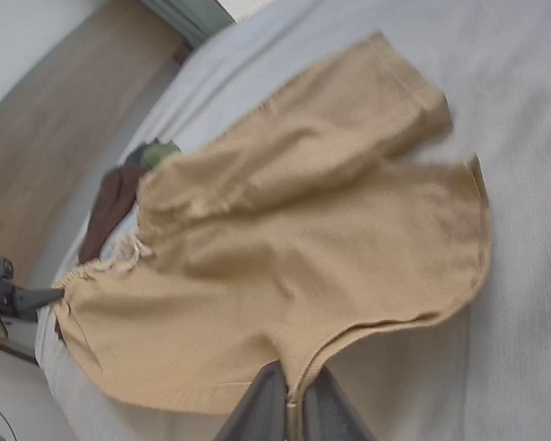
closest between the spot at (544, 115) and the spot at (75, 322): spot at (544, 115)
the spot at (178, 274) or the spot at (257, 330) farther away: spot at (178, 274)
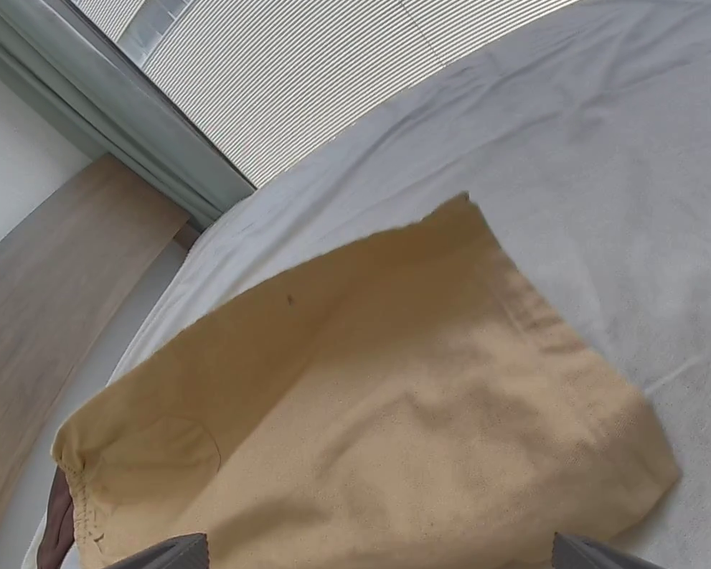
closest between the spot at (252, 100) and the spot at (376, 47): spot at (376, 47)
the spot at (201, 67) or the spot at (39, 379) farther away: spot at (201, 67)
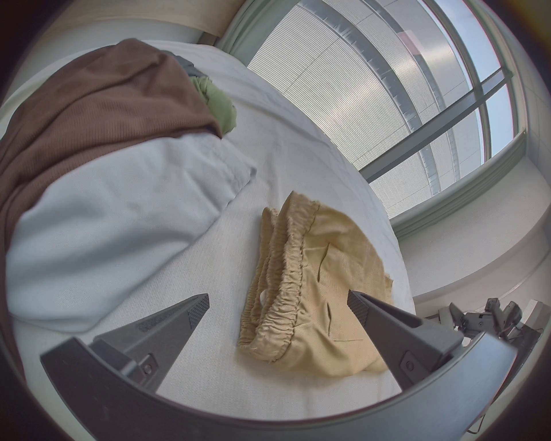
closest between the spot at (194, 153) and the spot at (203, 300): spot at (203, 300)
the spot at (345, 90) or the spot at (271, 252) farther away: spot at (345, 90)
